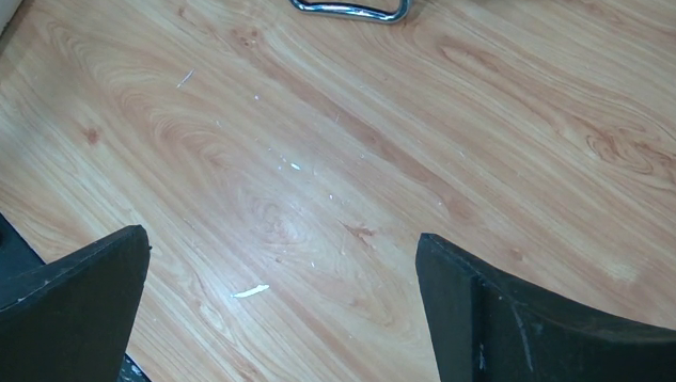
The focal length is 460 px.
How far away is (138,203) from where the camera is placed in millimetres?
389

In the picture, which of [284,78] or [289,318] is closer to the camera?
[289,318]

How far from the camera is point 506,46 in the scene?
1.176 feet

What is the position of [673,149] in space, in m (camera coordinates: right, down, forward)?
(0.228, -0.028, 0.332)

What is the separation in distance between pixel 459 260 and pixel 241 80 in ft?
1.038

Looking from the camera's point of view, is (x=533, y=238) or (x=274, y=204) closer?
(x=533, y=238)

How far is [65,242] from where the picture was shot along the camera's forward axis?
39.5 centimetres

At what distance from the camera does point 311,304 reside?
0.354 m

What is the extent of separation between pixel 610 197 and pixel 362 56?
0.684ft

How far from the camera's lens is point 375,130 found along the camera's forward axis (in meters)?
0.365

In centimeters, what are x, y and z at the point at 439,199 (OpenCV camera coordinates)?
(7.5, 0.6, 35.1)

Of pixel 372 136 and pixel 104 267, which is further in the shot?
pixel 372 136

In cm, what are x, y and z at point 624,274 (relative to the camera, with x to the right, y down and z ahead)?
(19.2, 5.6, 32.6)

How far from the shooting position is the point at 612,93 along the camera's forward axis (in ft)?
1.124

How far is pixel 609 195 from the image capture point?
334 mm

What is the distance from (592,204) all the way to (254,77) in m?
0.275

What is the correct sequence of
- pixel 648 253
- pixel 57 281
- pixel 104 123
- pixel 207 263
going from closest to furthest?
pixel 57 281 → pixel 648 253 → pixel 207 263 → pixel 104 123

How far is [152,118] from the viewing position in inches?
15.65

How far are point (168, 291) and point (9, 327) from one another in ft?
1.040

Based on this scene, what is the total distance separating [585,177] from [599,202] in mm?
19

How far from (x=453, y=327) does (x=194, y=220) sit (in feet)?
0.988

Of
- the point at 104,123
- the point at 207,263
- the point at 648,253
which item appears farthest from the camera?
the point at 104,123

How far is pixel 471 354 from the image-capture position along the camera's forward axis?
0.105 m
